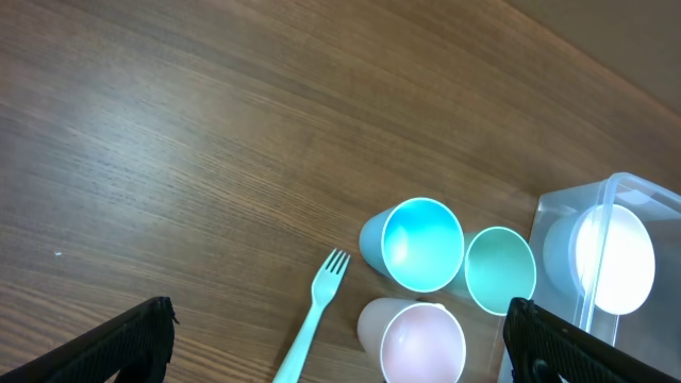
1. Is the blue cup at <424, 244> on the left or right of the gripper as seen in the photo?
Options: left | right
right
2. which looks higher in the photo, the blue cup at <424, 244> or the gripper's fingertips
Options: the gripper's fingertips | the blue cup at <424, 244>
the blue cup at <424, 244>
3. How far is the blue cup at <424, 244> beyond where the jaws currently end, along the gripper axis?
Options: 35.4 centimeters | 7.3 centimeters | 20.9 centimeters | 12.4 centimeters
20.9 centimeters
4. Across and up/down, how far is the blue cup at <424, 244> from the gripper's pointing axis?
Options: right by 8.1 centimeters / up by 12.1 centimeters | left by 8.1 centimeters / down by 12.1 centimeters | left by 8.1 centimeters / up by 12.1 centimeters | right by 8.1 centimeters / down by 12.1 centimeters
right by 8.1 centimeters / down by 12.1 centimeters
